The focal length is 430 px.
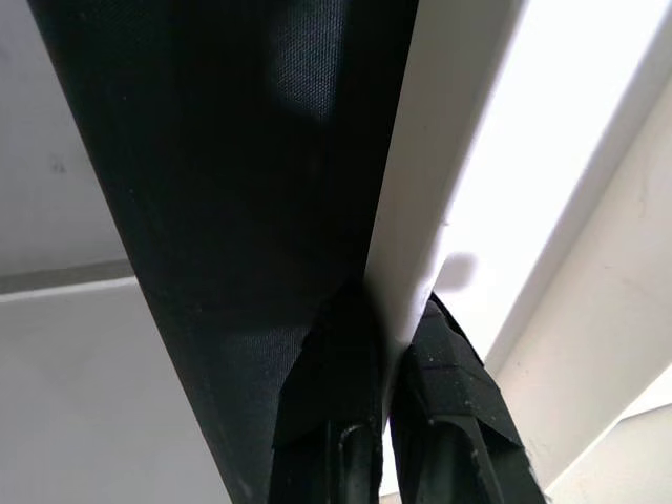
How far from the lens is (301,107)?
0.081 meters

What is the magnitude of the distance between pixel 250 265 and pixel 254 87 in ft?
0.130

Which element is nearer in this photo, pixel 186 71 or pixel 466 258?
pixel 186 71

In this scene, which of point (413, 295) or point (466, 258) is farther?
point (466, 258)

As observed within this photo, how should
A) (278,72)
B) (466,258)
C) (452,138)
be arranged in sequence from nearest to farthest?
(452,138), (278,72), (466,258)

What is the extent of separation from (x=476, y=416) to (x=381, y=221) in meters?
0.036

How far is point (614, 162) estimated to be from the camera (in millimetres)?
112

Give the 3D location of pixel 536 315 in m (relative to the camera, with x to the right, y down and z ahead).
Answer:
(0.067, 0.023, 0.143)

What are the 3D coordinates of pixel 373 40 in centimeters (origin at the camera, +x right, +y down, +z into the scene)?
(0.6, -3.8, 7.6)

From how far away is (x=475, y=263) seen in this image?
119 millimetres

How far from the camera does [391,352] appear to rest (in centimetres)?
7.3

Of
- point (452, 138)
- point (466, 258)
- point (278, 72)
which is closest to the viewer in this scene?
point (452, 138)

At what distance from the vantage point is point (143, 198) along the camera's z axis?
8.4cm

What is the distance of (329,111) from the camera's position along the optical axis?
0.269ft

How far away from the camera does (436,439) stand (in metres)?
0.061

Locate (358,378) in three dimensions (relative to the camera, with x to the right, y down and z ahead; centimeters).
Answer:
(0.3, 2.0, 6.4)

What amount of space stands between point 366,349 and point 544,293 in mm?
94

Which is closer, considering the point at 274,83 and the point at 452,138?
the point at 452,138

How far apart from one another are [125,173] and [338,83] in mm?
45

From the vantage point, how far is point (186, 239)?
0.299ft

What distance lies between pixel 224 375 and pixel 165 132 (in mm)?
68

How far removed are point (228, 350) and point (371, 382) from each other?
5.9 cm

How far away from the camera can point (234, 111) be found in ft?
0.259
